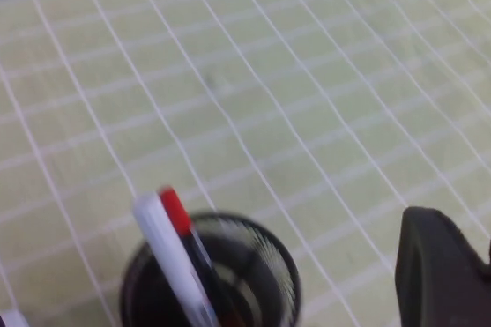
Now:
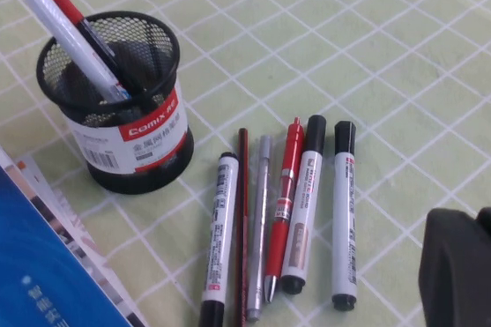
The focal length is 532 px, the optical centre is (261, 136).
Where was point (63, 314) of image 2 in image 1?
out of view
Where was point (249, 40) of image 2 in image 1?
[332, 196]
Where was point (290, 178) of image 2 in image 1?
out of view
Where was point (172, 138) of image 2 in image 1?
out of view
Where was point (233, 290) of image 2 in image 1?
out of view
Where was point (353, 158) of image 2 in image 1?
out of view
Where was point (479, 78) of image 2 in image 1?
out of view
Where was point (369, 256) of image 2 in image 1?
out of view
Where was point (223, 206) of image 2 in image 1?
out of view
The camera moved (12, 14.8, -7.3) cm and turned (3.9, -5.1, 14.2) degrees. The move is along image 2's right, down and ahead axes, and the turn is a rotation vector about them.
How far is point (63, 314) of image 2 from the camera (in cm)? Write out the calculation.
Match in image 1: out of view, so can't triangulate
Depth ≈ 28.2 cm
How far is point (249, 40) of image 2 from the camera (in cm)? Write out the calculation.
Match in image 1: (332, 196)
Lens distortion: small
Without the rotation = (332, 196) rotated by (-3.9, 5.1, -14.2) degrees = (399, 208)
Parallax in y = 208 − 40 = 168 px
Pixels from centre = 208 − 136 = 72 px
Depth = (focal length × move down − pixels from centre × move ahead) ÷ parallax = (532 × 14.8 − 72 × (-7.3)) ÷ 168 = (7873.6 − (-525.6)) ÷ 168 = 8399.2 ÷ 168 = 50.0 cm
